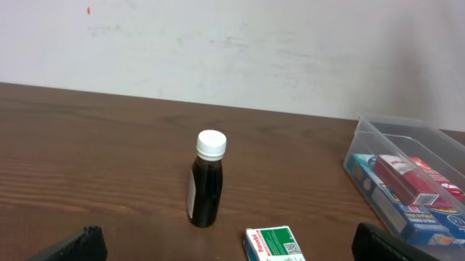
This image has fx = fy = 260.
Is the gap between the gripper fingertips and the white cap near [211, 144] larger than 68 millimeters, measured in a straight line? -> yes
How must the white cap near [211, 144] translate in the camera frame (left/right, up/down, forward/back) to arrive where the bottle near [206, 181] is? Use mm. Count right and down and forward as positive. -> (-6, +39, +18)
